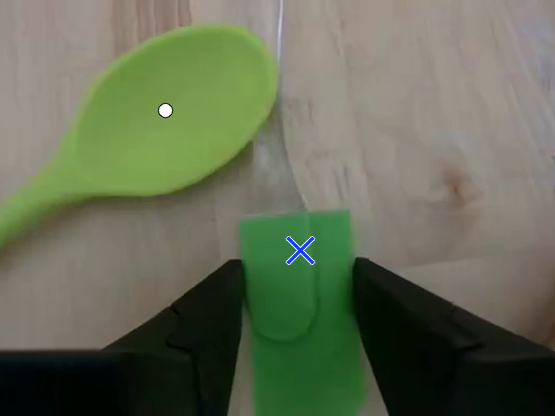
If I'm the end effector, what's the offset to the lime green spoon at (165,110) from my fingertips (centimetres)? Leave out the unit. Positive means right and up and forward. -3.8, +4.5, +1.8
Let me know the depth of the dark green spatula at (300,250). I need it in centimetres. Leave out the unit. 10.0
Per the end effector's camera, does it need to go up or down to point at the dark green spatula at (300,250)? up
